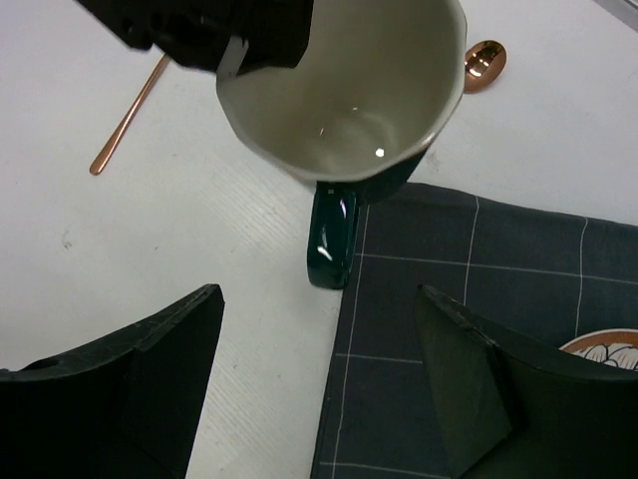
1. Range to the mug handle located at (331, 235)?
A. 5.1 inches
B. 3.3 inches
A
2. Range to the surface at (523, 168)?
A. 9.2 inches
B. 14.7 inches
B
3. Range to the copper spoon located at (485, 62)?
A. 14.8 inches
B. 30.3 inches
A
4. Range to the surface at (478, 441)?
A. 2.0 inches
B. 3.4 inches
B
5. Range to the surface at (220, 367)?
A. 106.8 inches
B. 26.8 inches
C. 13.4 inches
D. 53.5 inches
C
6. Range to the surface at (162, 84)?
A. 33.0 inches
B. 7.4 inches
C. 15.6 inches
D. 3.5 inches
C
